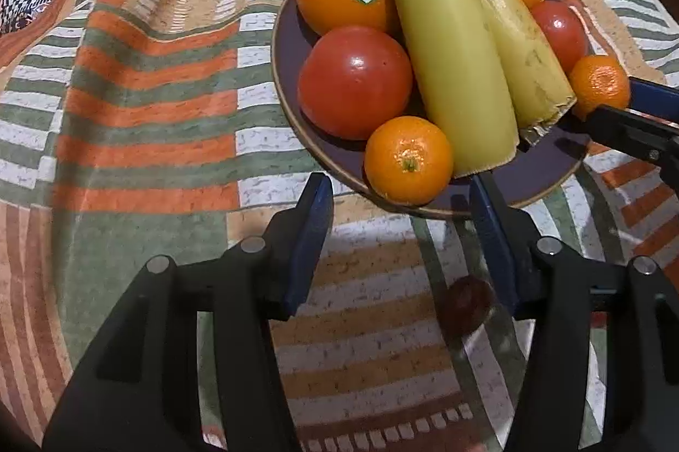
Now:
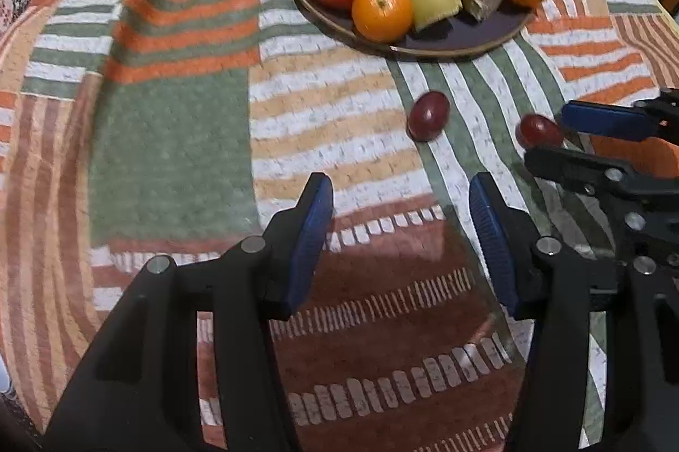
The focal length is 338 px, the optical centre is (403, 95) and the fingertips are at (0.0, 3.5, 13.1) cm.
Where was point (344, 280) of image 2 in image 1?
out of view
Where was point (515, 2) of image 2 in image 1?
[581, 120]
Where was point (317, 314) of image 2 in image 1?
out of view
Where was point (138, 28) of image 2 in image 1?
[88, 135]
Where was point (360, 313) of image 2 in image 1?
out of view
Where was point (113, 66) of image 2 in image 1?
[63, 192]
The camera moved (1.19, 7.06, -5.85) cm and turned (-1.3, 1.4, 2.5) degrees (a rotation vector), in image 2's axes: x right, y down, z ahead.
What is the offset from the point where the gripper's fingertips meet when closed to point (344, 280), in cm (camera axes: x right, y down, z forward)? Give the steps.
In image 1: out of view, so can't triangulate
Depth: about 12.8 cm
Right of the camera: about -2.5 cm
Down from the camera: about 8.0 cm
From the fingertips = (right, down, depth) - fingertips = (-2.5, 8.0, 12.8) - (0.0, 3.5, 13.1) = (-2.5, 4.5, -0.3) cm
Between the fingers? no
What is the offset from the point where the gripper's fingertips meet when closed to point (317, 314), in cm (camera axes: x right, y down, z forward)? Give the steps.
In image 1: out of view, so can't triangulate
Depth: about 11.7 cm
Right of the camera: about -3.6 cm
Down from the camera: about 9.3 cm
From the fingertips = (right, down, depth) - fingertips = (-3.6, 9.3, 11.7) - (0.0, 3.5, 13.1) = (-3.6, 5.8, -1.4) cm
Between the fingers? no
